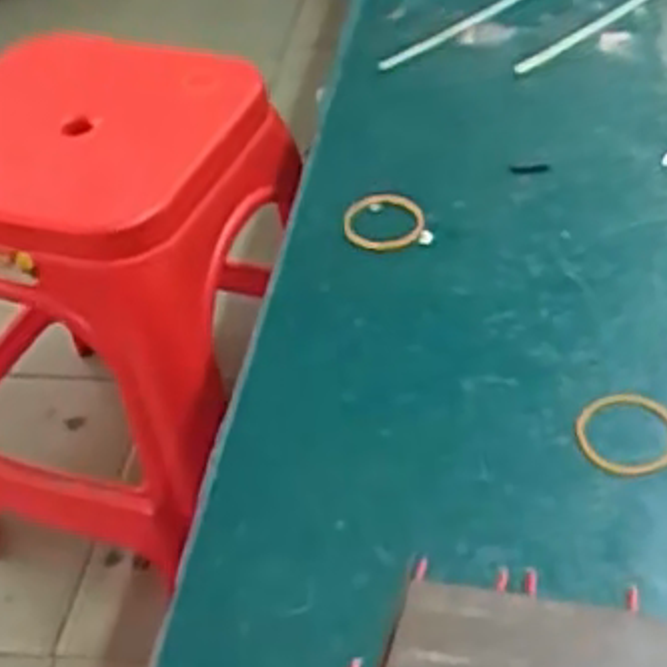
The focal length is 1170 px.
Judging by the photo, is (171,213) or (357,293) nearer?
(357,293)

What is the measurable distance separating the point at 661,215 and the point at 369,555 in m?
0.201

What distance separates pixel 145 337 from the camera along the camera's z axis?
3.131 feet

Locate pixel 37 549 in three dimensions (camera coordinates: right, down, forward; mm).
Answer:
(-303, 222, 1206)

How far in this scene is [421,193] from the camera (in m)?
0.477

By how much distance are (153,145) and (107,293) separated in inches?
5.56

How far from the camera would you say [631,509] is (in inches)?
14.14

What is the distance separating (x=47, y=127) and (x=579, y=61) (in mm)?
596

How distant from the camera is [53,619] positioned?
1.161 meters

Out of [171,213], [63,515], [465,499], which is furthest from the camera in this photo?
[63,515]

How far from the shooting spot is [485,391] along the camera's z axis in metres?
0.405

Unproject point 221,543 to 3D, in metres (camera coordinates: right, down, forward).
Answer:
(-0.034, 0.065, 0.359)

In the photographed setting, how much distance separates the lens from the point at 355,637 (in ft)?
1.098

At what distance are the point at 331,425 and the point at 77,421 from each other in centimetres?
99.1

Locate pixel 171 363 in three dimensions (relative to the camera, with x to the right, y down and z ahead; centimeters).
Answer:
(-13.3, 2.5, 96.9)

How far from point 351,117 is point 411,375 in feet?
0.551

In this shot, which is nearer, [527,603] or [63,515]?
[527,603]

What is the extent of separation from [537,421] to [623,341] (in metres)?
0.051

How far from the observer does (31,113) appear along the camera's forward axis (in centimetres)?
100.8

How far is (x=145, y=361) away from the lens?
975 mm

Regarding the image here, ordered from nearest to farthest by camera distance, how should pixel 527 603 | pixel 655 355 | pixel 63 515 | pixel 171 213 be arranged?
pixel 527 603 < pixel 655 355 < pixel 171 213 < pixel 63 515

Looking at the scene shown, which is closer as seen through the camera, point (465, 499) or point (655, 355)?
point (465, 499)

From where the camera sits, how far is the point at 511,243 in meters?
0.455
